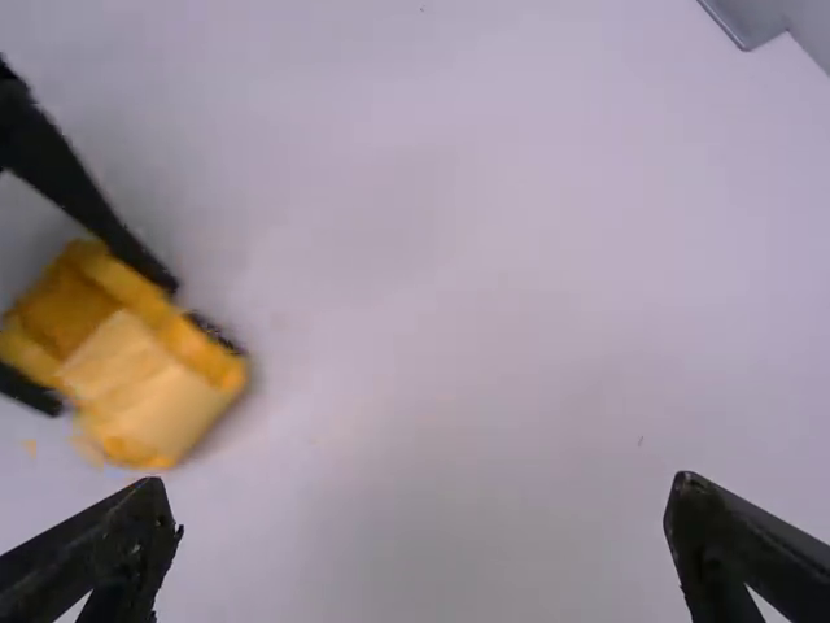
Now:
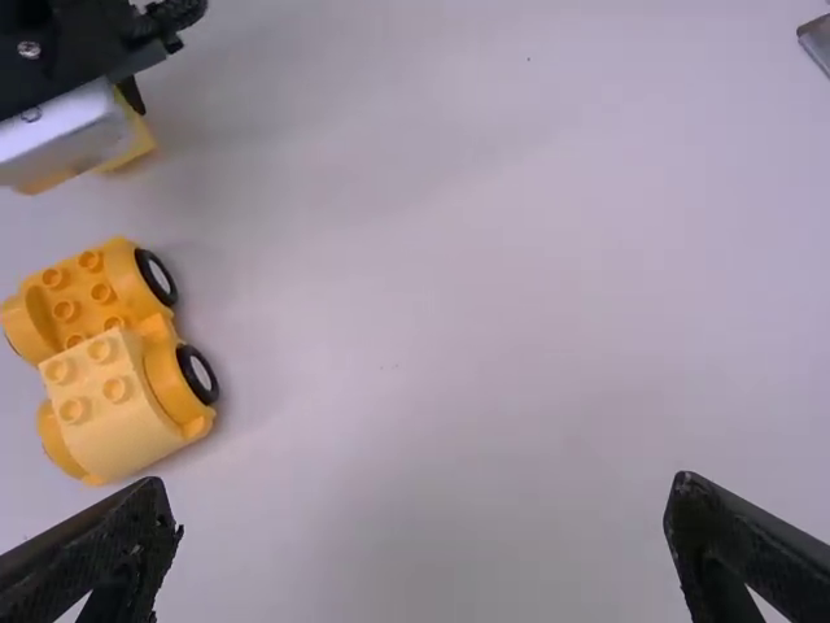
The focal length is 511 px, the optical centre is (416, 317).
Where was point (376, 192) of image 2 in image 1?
[279, 148]
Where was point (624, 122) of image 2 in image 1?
[519, 65]
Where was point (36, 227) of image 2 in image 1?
out of view
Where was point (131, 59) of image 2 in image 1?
moved
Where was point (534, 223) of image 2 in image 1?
[436, 167]
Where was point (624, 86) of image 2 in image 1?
[518, 31]
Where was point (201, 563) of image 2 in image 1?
hidden
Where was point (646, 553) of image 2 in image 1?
[559, 470]
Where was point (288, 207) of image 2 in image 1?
[191, 168]
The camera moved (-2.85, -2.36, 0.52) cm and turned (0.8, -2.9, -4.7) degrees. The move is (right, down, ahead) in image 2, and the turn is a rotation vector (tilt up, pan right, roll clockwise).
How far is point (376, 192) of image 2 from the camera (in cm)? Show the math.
In image 1: (279, 148)
Lens distortion: small
With the camera's turn undone = (279, 148) rotated by (-0.8, 2.9, 4.7) degrees = (321, 148)
Shift in x = 321 − 376 = -55 px
Pixels from centre = 321 − 416 = -95 px
Depth = (focal length × move right − pixels from centre × move ahead) / shift = (511 × (-2.85) − (-95) × 0.52) / (-55) = (-1456.35 − (-49.4)) / (-55) = -1406.95 / (-55) = 25.6 cm
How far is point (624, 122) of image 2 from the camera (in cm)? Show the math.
In image 1: (519, 65)
Lens distortion: small
With the camera's turn undone = (519, 65) rotated by (-0.8, 2.9, 4.7) degrees = (566, 81)
Shift in x = 566 − 624 = -58 px
Pixels from centre = 566 − 416 = 150 px
Depth = (focal length × move right − pixels from centre × move ahead) / shift = (511 × (-2.85) − 150 × 0.52) / (-58) = (-1456.35 − 78) / (-58) = -1534.35 / (-58) = 26.5 cm
